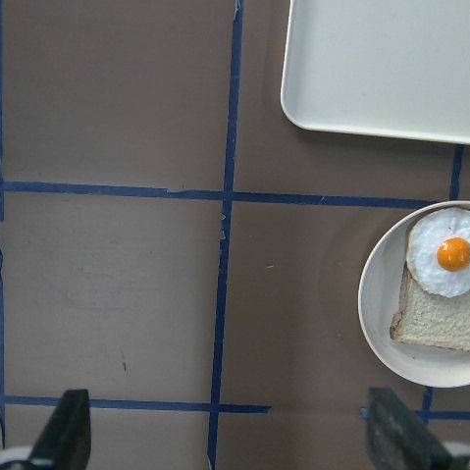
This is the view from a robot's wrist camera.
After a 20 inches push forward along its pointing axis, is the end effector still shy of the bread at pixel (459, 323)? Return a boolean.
False

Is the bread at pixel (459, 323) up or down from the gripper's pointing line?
To aim directly at the bread at pixel (459, 323), the end effector must shift, in its own frame, down.

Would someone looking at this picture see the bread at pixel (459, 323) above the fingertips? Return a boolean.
True.

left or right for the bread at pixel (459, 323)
The bread at pixel (459, 323) lies to the gripper's right.

